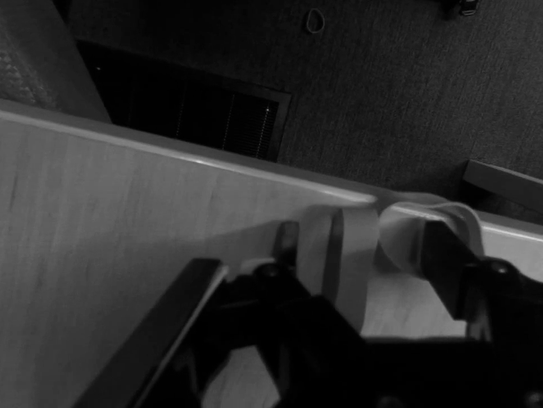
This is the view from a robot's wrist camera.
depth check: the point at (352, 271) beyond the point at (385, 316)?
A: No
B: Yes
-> A
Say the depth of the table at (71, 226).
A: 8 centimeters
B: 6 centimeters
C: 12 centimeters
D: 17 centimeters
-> D
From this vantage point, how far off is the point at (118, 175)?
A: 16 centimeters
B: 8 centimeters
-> A
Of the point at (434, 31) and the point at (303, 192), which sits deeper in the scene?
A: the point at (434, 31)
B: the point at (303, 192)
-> A
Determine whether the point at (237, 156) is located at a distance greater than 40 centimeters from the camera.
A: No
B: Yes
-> A
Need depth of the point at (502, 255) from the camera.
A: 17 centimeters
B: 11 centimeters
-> A
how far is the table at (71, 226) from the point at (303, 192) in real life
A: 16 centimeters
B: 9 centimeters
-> B
